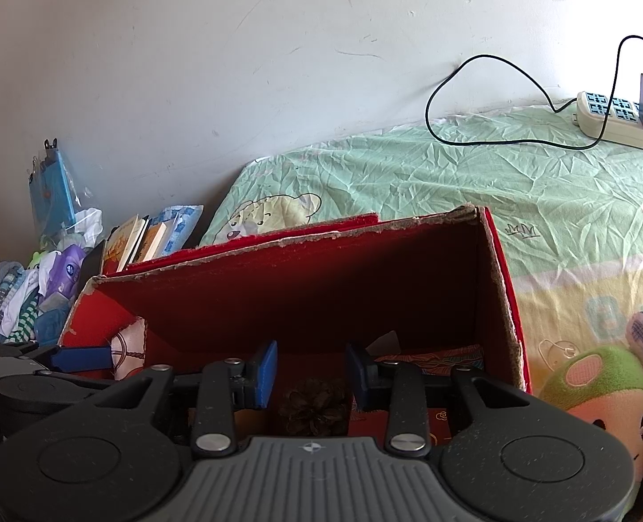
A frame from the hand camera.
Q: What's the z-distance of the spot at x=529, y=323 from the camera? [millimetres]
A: 216
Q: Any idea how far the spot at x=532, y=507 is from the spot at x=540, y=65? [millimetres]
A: 543
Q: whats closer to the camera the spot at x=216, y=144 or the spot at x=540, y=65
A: spot at x=540, y=65
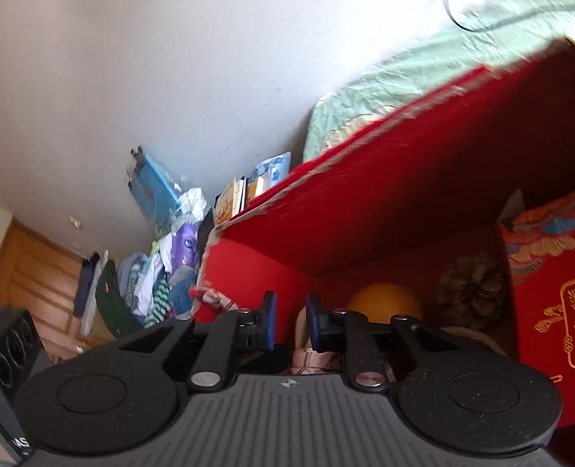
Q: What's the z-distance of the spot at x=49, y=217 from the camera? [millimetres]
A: 1347
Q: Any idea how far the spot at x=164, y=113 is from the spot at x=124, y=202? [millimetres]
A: 576
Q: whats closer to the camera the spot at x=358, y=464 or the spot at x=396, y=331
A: spot at x=358, y=464
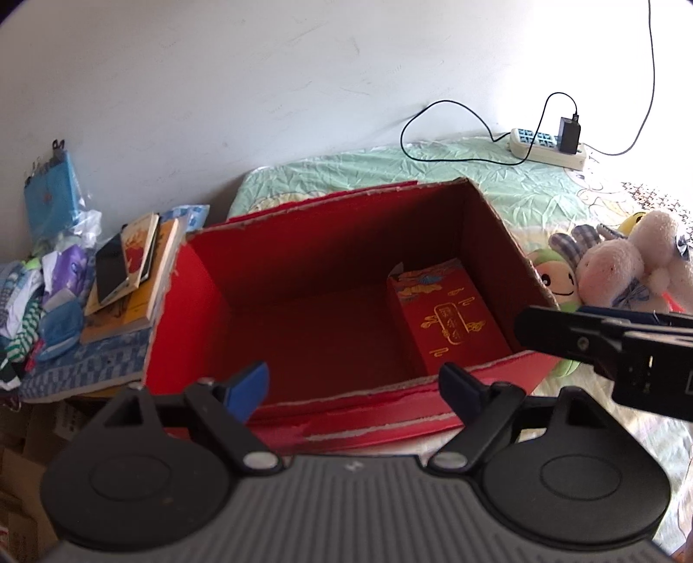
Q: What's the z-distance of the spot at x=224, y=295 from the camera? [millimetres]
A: 364
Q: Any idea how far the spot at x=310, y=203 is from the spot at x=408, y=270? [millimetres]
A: 141
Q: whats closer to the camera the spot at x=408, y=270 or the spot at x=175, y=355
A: spot at x=175, y=355
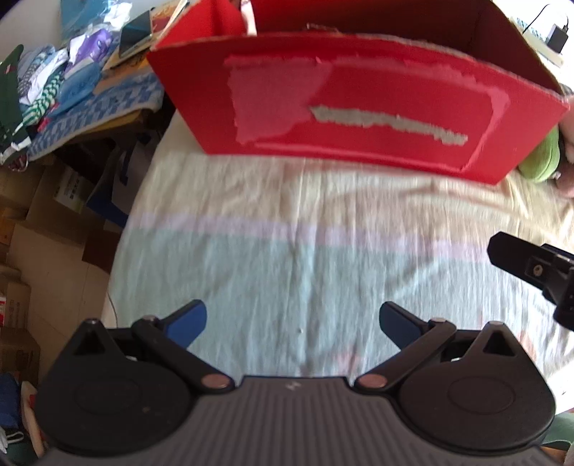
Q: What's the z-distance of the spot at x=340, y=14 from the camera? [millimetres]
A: 231
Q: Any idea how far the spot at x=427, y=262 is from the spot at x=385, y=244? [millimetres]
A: 39
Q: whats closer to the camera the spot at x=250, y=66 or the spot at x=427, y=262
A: spot at x=250, y=66
